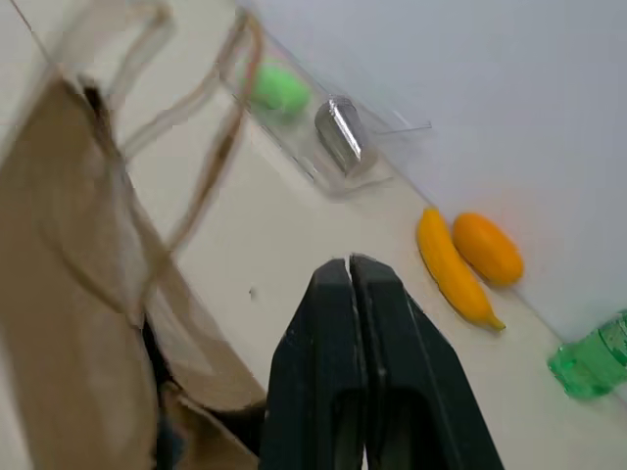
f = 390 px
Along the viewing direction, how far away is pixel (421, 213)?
0.582 meters

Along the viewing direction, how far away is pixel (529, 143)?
0.483 meters

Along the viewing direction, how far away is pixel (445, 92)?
0.527 meters

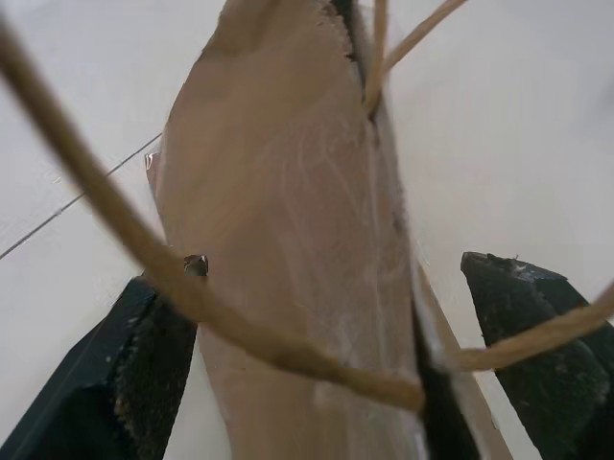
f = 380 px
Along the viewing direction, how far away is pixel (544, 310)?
0.069 meters

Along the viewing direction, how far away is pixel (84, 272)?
0.200 meters

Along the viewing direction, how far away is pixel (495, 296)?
0.085 meters

